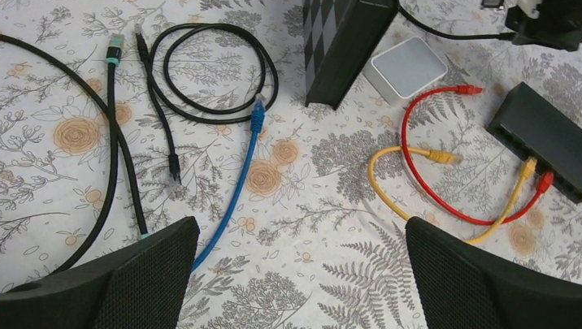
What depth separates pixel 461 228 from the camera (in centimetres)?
39.8

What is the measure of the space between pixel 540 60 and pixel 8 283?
74.9cm

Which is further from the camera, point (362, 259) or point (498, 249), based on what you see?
point (498, 249)

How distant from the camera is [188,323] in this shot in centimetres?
29.9

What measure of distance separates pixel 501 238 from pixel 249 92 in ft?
1.139

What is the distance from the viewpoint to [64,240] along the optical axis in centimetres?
30.5

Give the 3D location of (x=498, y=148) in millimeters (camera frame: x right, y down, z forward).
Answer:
(284, -22, 462)

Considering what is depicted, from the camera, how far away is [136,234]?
0.320m

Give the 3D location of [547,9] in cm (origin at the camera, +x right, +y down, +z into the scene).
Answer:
(28.1, -17.0, 37.2)

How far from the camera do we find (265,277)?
329 millimetres

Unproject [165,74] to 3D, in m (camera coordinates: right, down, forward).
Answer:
(-0.136, -0.097, 0.388)

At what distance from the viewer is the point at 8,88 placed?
1.145ft

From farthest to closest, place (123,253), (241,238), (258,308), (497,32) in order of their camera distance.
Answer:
(497,32) → (241,238) → (258,308) → (123,253)

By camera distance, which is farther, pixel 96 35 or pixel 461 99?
pixel 461 99

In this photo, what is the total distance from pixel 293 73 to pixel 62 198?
27.6 cm

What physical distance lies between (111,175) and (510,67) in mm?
574

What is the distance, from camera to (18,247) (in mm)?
296

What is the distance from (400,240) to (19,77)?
0.421 meters

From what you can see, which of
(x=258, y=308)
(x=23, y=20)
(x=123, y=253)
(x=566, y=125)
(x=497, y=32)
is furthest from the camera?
(x=497, y=32)

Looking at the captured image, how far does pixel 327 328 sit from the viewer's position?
32.1 centimetres

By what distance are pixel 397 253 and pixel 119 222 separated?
10.90 inches

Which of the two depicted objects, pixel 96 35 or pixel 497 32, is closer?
pixel 96 35

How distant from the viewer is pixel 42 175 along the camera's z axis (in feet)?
1.060
